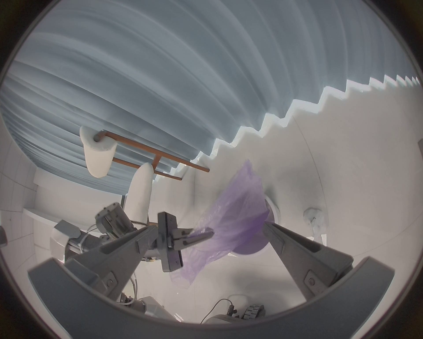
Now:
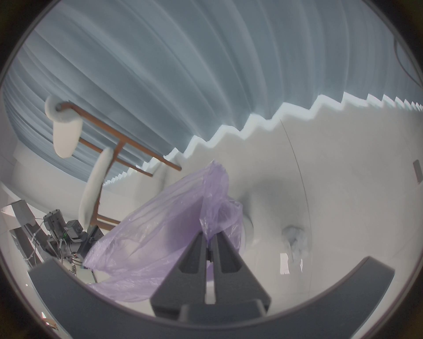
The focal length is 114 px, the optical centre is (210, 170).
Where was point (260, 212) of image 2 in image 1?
[284, 199]
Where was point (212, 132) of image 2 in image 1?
[234, 134]
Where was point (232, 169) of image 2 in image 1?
[256, 165]
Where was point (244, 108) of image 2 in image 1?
[260, 111]
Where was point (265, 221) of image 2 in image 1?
[289, 206]
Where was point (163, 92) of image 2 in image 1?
[187, 108]
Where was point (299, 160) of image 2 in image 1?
[312, 152]
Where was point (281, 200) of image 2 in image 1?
[300, 188]
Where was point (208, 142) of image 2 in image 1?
[231, 143]
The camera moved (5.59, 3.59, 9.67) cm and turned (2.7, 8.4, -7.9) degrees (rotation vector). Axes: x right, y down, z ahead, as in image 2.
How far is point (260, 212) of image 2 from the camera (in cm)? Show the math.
Same point in image 1: (284, 199)
Lens distortion: too large to triangulate
Depth ≈ 37.2 cm
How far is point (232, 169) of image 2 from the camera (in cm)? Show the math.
Same point in image 1: (256, 165)
Lens distortion: small
With the camera's turn undone = (256, 165) rotated by (-2.7, -8.4, 7.9) degrees = (237, 175)
Parallax in y = 175 − 169 = 6 px, too small to triangulate
Depth ≈ 52.4 cm
